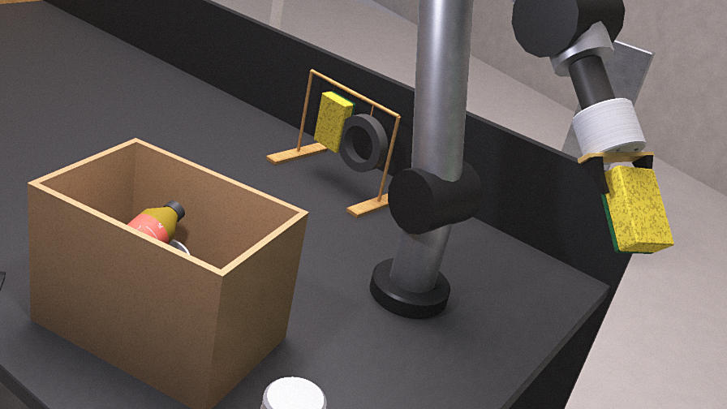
Looking through the camera, the sponge located at (635, 211) is about ninety centimetres away.
The range from the camera to the surface at (44, 163) is one hundred forty-three centimetres.
Looking through the camera, the surface at (231, 207) is about one hundred seven centimetres away.
